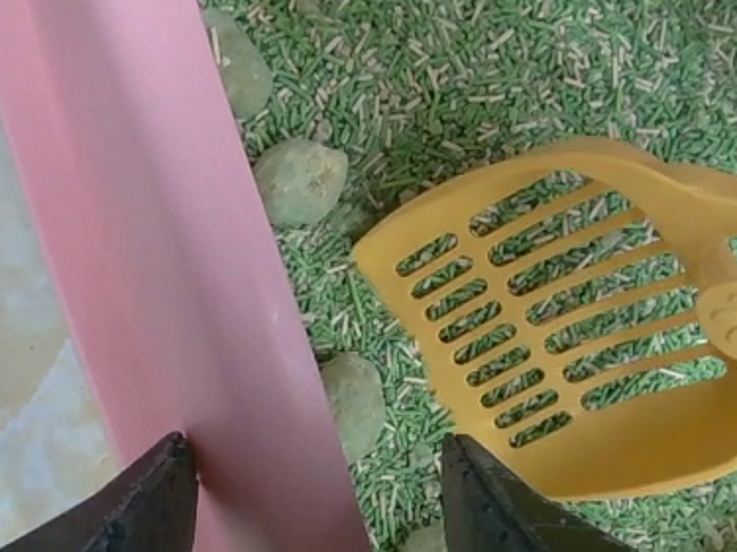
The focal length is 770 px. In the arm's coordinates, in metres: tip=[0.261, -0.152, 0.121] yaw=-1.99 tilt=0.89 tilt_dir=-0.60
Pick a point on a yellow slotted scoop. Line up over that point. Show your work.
Yellow slotted scoop: at (582, 334)
Going straight down, the gripper lands at: (321, 455)
Error right in the image ~ 0.095 m
Error up in the image ~ 0.025 m
Image right, in the arm's axes = (cos(yaw), sin(yaw)) = (cos(-1.99), sin(-1.99)) = (-0.407, -0.913)
Image up, in the arm's axes = (-sin(yaw), cos(yaw)) = (0.913, -0.407)
Move = error right * image right + error up * image up = 0.095 * (-0.407, -0.913) + 0.025 * (0.913, -0.407) = (-0.016, -0.097) m
Target = tip + move = (0.261, -0.152) + (-0.016, -0.097) = (0.245, -0.249) m
Distance to move = sqrt((-0.016)**2 + (-0.097)**2) = 0.098 m
Lined up before the move (within 0.02 m)? 0.098 >= 0.02, so no
